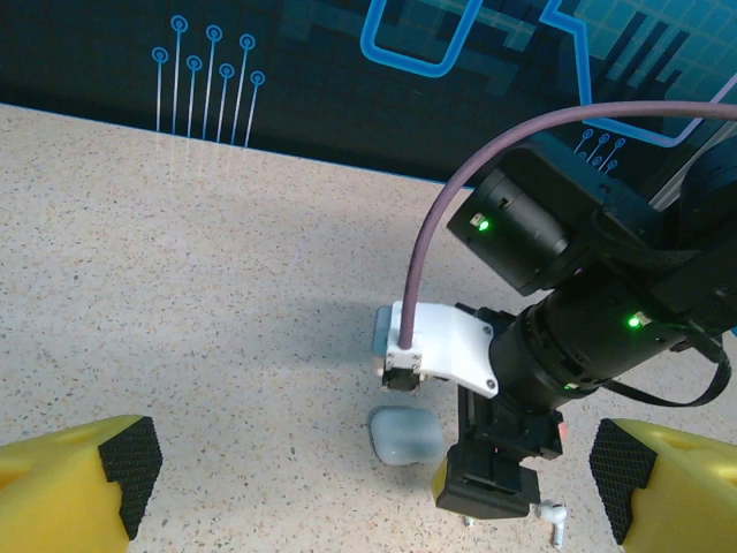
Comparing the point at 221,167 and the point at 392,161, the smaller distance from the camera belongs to the point at 221,167.
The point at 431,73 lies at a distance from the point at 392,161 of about 0.141 m.
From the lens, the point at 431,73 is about 0.595 m away.
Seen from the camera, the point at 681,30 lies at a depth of 0.620 m.
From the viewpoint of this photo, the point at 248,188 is 0.534 m away.
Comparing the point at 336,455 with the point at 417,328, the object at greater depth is the point at 336,455.
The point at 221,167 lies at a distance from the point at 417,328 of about 0.381 m.
